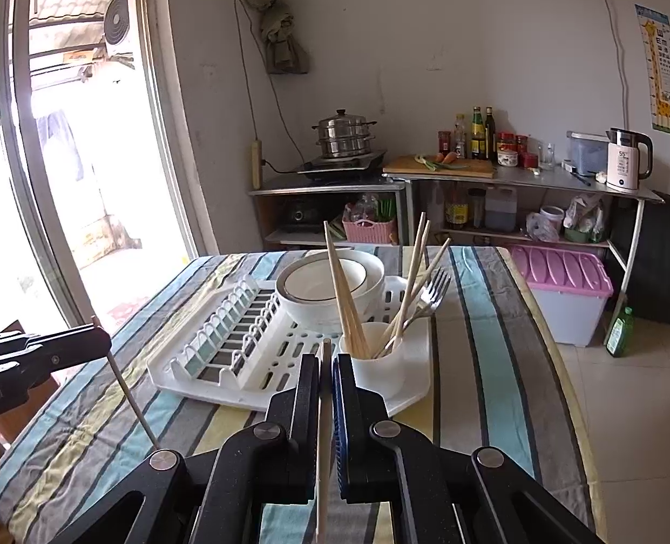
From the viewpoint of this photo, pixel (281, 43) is 1.454 m away.
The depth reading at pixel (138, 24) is 0.918 m.
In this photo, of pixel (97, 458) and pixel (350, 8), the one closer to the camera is pixel (97, 458).
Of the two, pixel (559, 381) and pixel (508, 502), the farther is pixel (559, 381).
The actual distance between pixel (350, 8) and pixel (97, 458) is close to 1.951 m.
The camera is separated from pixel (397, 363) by 0.326 m.
